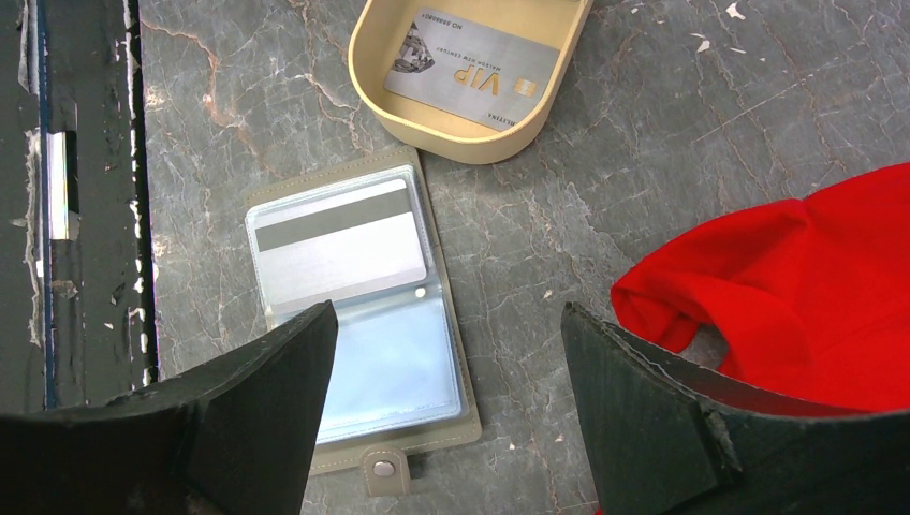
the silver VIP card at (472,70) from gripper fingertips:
6 inches
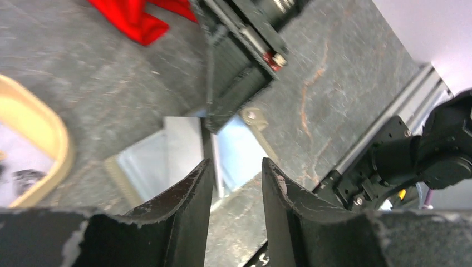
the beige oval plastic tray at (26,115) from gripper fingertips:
8 inches
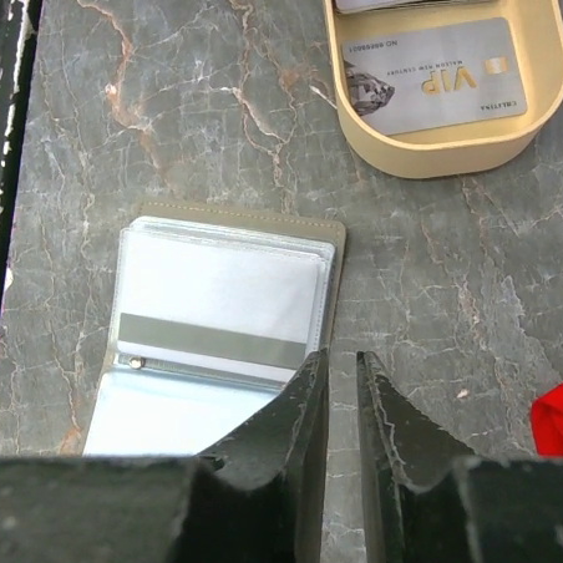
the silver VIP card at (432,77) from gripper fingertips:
7 inches
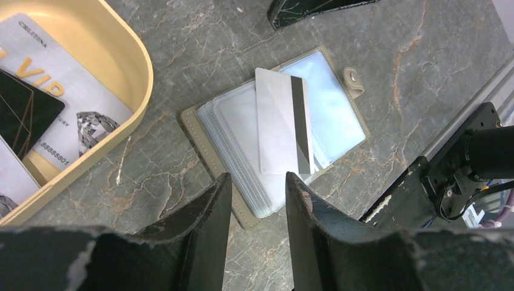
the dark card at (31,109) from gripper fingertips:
5 inches
